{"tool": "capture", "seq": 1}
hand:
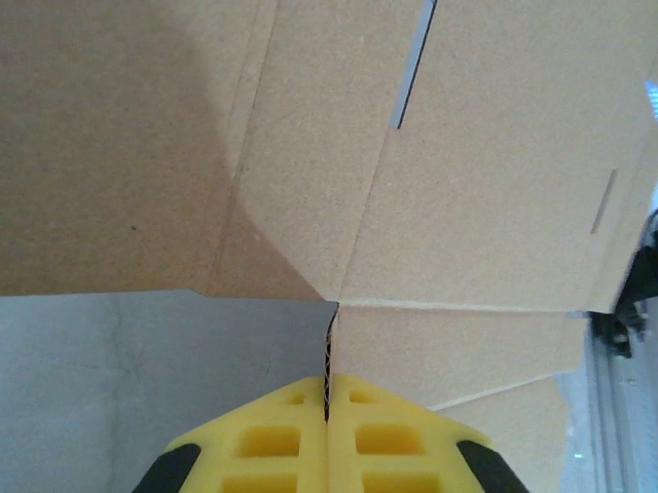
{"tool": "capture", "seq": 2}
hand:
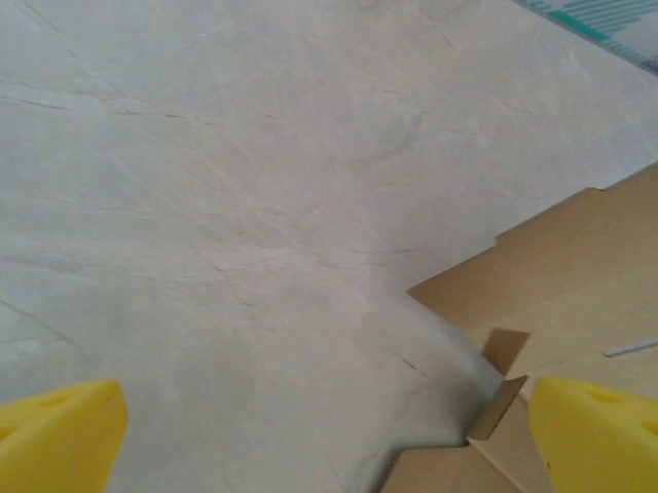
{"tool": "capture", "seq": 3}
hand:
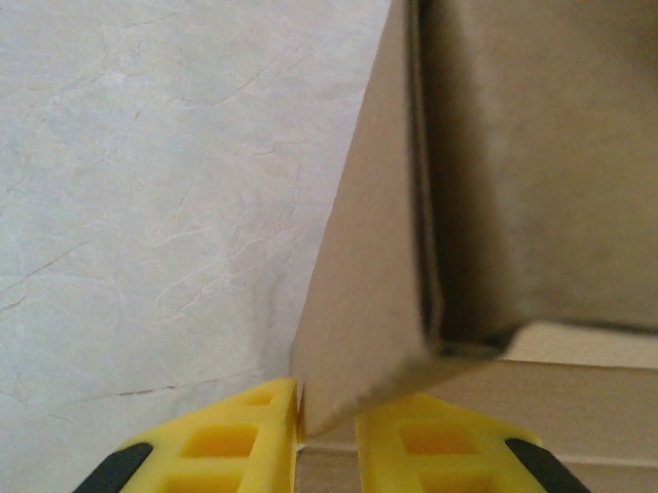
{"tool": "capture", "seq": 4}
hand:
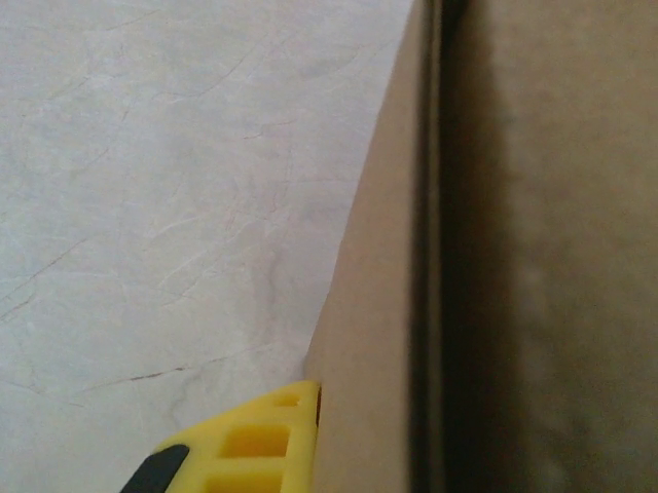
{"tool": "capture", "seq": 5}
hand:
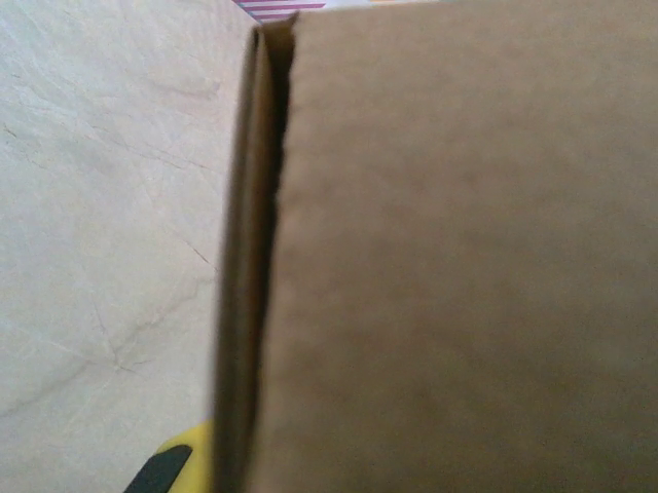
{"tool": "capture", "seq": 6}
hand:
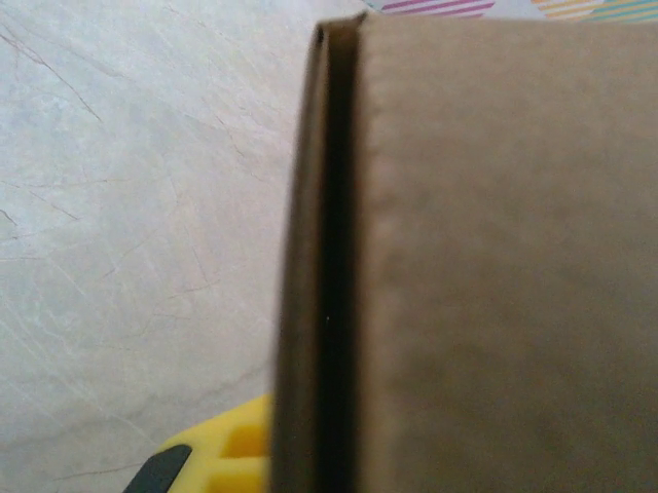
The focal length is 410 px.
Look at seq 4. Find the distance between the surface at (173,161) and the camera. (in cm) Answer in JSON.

{"result_cm": 18.6}

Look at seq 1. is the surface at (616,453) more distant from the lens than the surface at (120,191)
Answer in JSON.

{"result": true}

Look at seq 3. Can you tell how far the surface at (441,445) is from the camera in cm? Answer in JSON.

{"result_cm": 7.0}

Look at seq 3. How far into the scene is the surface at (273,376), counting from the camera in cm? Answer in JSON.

{"result_cm": 15.1}

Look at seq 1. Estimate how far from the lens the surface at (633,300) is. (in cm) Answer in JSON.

{"result_cm": 50.6}

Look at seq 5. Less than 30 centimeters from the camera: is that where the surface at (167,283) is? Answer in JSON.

{"result": true}

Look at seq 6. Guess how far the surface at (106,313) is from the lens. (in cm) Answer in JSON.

{"result_cm": 13.3}

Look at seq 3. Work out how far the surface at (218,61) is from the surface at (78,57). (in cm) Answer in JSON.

{"result_cm": 6.9}

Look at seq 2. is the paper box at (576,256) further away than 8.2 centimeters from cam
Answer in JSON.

{"result": true}

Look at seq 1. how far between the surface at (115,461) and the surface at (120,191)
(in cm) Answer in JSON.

{"result_cm": 14.9}

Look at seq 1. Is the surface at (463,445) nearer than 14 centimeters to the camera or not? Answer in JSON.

{"result": true}

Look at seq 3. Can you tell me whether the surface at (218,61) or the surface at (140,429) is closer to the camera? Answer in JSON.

{"result": "surface at (140,429)"}

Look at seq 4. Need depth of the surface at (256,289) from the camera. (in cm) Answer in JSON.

{"result_cm": 16.2}

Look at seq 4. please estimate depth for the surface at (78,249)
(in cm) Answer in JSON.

{"result_cm": 15.6}

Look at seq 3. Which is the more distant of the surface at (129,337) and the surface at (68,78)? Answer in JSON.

{"result": "surface at (68,78)"}

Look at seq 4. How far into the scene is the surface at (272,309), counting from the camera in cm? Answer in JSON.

{"result_cm": 15.9}

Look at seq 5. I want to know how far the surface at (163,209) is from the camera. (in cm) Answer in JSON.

{"result_cm": 20.0}

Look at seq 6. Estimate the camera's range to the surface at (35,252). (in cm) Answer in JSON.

{"result_cm": 12.9}

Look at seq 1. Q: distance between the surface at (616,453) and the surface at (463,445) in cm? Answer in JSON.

{"result_cm": 45.0}

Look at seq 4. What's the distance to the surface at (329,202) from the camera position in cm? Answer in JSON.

{"result_cm": 19.2}

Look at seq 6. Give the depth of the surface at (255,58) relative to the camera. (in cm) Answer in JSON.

{"result_cm": 23.3}

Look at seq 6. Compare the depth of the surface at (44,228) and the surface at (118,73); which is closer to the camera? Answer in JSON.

{"result": "surface at (44,228)"}

